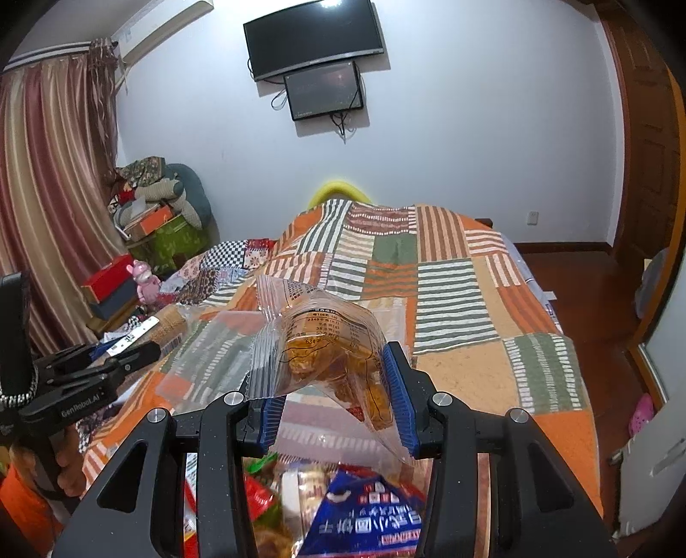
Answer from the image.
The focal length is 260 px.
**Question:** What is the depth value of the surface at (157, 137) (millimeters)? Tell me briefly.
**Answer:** It's 1411 millimetres away.

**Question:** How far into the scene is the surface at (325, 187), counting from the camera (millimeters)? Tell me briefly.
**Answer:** Maybe 1484 millimetres.

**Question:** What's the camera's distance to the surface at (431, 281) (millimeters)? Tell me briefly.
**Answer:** It's 514 millimetres away.

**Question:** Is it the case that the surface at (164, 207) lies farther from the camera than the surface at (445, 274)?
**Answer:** Yes.

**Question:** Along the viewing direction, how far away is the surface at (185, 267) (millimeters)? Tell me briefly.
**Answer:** I'd estimate 1148 millimetres.

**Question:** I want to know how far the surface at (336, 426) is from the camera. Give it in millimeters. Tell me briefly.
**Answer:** Depth: 246 millimetres.

